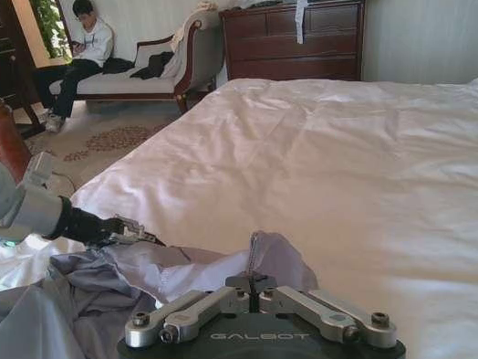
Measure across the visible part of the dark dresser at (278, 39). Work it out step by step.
Real size ≈ 114.6 cm
Edge pixels: (224, 39), (362, 39)
Size in pixels = 362 - 224 = 138 px
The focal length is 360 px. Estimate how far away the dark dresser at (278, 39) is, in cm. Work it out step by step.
Distance = focal length · real size / size in pixels = 360 · 114.6 / 138 = 299.0 cm
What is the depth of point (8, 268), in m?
0.672
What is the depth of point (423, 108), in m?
1.218
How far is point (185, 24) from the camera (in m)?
2.937
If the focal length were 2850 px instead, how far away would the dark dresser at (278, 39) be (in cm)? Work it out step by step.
Distance = focal length · real size / size in pixels = 2850 · 114.6 / 138 = 2366.7 cm
